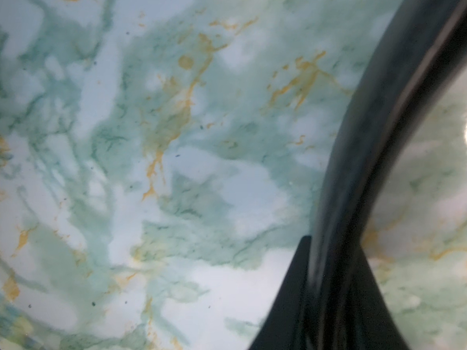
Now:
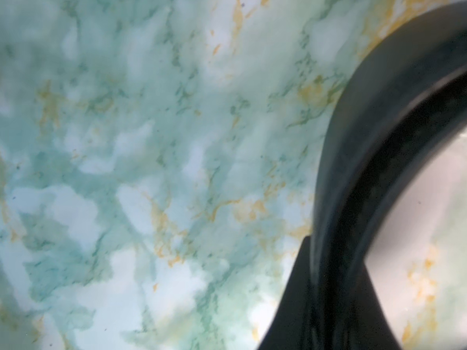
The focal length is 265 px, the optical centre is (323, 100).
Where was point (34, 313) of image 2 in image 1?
[129, 268]
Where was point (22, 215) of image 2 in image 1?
[176, 176]
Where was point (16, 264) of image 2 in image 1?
[138, 219]
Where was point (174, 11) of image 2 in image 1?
out of view
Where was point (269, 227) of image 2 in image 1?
out of view
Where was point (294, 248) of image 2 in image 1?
out of view
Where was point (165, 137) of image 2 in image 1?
[442, 164]
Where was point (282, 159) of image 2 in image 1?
out of view
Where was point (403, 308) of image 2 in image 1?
out of view
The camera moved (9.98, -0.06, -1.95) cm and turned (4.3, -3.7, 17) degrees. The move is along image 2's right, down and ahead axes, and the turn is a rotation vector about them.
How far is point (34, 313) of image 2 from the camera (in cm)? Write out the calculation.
In image 1: (129, 268)
Lens distortion: small, but non-square pixels can throw off triangulation
Depth ≈ 14.4 cm
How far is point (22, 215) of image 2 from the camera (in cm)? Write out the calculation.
In image 1: (176, 176)
Lens distortion: small, but non-square pixels can throw off triangulation
Depth ≈ 12.0 cm
